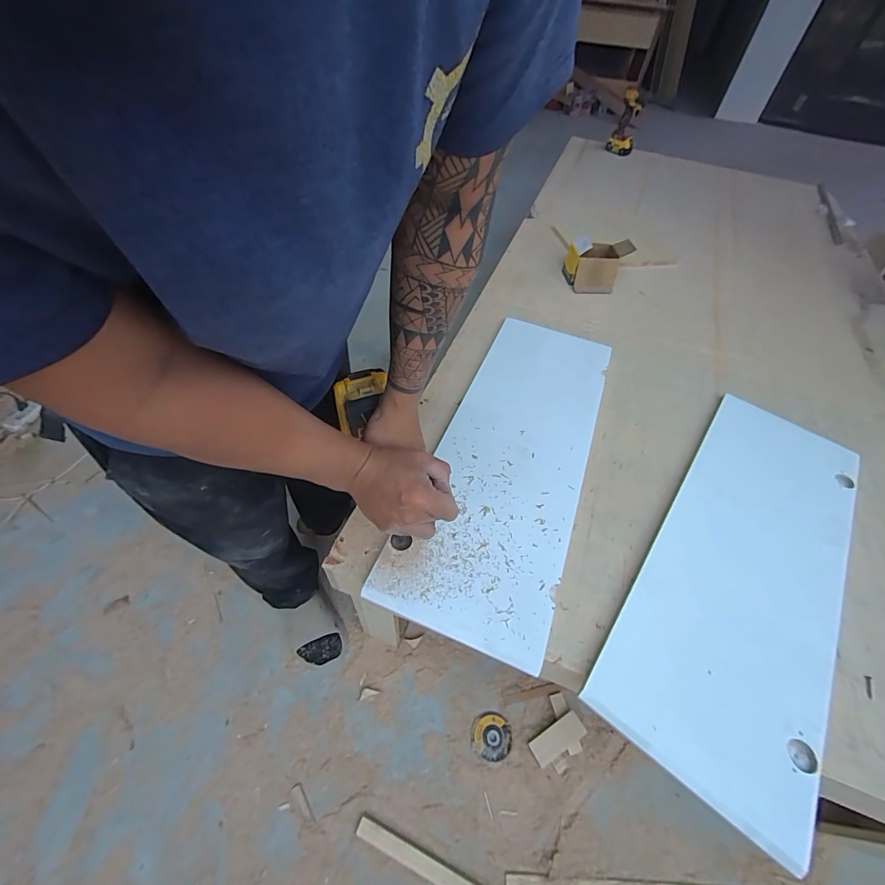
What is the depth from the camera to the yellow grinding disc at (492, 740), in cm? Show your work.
Opposite edges: (492, 712), (492, 762)
Actual span across the line of sight ≈ 11.6 cm
Apparent span = 762 - 712 = 50 px
Focal length ≈ 400 px
Depth = focal length × actual span / apparent span = 400 × 11.6 / 50 = 92.8 cm
